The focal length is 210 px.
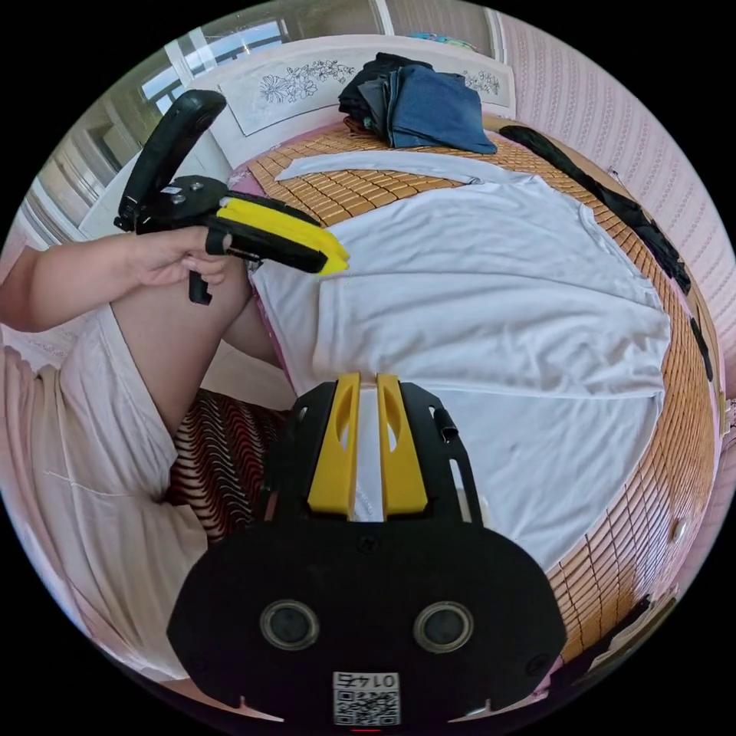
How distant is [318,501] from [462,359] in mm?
173

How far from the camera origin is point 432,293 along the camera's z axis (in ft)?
0.70

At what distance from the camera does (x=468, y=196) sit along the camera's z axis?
256 mm

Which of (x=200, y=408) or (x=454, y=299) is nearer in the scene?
(x=454, y=299)

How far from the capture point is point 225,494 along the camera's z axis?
9.79 inches

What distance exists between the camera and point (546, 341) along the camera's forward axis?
17.9cm

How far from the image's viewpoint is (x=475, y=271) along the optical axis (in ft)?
0.70

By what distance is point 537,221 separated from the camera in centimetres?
24.0

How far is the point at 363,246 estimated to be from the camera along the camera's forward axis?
0.816 feet

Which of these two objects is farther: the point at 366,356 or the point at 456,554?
the point at 366,356

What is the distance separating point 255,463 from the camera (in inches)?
14.07

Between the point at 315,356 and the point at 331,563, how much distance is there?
7.69 inches

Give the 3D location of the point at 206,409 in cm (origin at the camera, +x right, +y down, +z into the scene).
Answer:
(-29.6, 6.3, 32.1)

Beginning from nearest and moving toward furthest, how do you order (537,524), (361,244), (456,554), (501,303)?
(456,554) → (537,524) → (501,303) → (361,244)

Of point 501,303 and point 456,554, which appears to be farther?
point 501,303

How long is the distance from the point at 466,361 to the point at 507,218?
264 mm

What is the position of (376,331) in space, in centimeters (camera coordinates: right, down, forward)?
(0.6, -4.3, 21.1)

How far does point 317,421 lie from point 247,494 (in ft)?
1.06

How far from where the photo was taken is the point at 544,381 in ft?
0.55

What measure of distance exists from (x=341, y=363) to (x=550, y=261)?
308 mm

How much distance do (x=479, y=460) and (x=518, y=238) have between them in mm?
293

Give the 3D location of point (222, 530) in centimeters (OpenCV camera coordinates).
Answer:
(-19.8, 20.9, 20.3)

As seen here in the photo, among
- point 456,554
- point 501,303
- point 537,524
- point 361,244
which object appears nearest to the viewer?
point 456,554
